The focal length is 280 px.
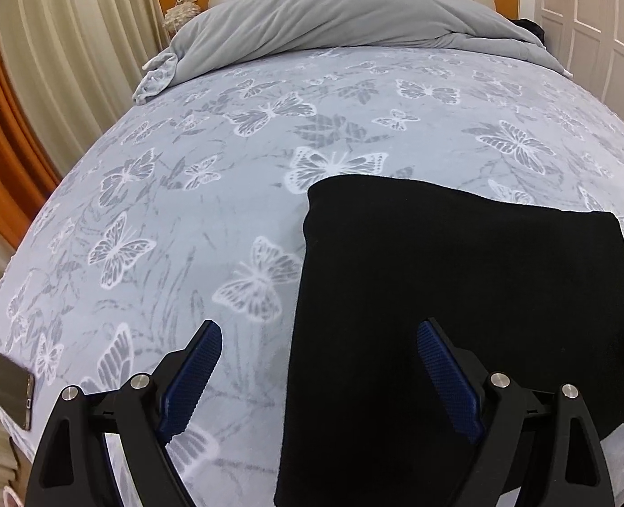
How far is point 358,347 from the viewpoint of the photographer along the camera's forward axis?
5.03 inches

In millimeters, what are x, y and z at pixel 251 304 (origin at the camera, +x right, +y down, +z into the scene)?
(-47, 39, 207)

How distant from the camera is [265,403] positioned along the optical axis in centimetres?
16.0

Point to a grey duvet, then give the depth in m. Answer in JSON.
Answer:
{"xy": [340, 15], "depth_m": 0.609}

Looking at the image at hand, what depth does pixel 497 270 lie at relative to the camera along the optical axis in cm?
13.5

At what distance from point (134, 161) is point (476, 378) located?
544mm

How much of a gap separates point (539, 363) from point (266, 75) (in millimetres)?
746

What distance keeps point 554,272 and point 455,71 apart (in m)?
0.630

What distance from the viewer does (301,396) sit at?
0.403ft

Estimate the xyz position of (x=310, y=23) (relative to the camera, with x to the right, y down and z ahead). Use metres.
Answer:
(-0.011, -0.698, 0.632)

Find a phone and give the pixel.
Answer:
(12, 390)

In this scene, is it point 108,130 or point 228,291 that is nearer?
point 228,291

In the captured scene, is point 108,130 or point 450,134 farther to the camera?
point 108,130

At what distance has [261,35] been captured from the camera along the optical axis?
650 millimetres

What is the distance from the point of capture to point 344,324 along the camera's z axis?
0.443 feet

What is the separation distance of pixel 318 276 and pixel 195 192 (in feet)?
0.750

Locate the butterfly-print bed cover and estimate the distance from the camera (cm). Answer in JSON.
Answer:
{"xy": [191, 227], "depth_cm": 27.1}

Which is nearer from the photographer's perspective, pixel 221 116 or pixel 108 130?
pixel 221 116

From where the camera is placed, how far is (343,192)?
0.607 ft

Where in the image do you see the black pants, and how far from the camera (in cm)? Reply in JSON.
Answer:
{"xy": [452, 289], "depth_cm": 13.5}

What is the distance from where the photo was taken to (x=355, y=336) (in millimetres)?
131
